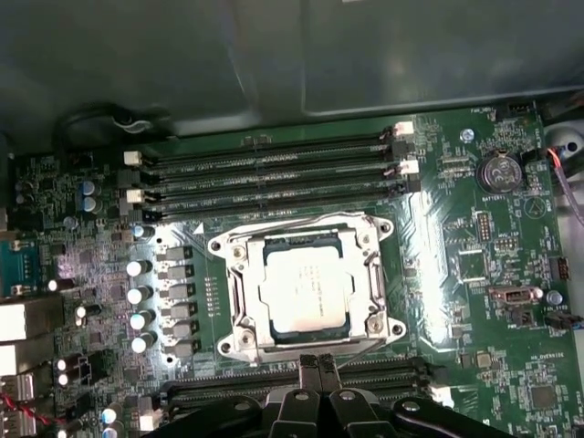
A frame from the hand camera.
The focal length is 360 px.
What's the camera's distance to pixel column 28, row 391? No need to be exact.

0.18 metres

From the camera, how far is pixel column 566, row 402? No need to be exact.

0.19 metres

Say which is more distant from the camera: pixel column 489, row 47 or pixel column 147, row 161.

pixel column 147, row 161

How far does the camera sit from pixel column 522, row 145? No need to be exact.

0.20 metres

